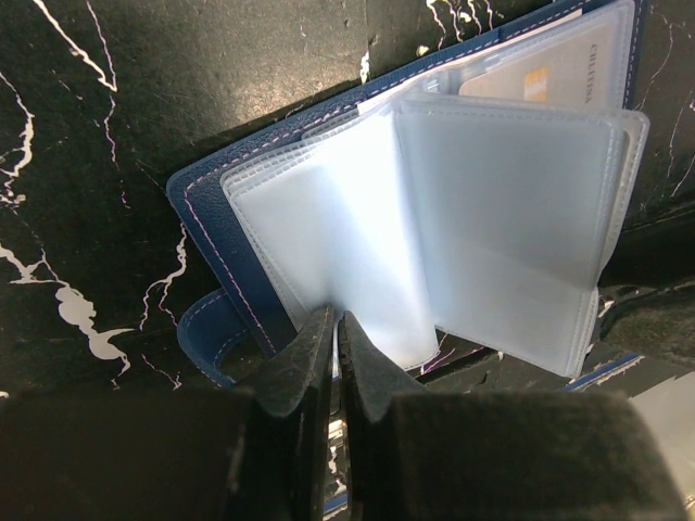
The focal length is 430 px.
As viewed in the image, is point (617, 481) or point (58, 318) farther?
point (58, 318)

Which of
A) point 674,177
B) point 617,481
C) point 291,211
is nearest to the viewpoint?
point 617,481

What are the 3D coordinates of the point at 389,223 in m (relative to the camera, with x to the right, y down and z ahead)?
(0.015, -0.013, 0.132)

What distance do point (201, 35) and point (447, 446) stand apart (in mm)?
101

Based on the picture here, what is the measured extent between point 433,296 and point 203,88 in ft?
0.330

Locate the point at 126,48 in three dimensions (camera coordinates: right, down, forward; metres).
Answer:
(-0.047, -0.047, 0.092)

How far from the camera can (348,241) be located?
13.1 cm

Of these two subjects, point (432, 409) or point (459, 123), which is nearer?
point (432, 409)

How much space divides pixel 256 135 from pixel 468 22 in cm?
6.9

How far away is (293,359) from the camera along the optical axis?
96mm

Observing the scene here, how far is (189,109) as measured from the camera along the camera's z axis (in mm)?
103

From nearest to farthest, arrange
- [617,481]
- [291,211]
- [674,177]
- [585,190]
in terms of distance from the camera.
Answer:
[617,481] < [585,190] < [291,211] < [674,177]

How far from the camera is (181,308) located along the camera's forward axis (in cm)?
13.0

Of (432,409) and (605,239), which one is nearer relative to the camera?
(432,409)

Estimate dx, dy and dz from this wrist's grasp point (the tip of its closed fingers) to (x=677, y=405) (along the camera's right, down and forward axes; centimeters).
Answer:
(30.1, 10.7, 22.4)

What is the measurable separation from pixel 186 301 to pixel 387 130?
0.078 metres

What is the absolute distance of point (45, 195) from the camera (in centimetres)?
10.0

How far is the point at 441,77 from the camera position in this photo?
4.68 inches

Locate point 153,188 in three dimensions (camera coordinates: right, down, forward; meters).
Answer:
(-0.048, -0.019, 0.109)

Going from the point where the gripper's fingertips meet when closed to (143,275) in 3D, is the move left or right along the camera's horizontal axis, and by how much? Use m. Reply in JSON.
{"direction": "left", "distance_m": 0.054}

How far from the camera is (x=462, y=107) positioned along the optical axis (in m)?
0.107

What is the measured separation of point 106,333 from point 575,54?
0.535 feet

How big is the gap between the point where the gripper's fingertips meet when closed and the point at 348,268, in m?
0.022

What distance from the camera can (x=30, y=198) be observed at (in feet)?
0.326

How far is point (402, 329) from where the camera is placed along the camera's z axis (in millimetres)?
155

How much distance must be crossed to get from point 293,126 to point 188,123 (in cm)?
2.6

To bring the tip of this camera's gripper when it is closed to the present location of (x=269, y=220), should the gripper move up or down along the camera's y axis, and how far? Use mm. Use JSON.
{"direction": "up", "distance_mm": 31}
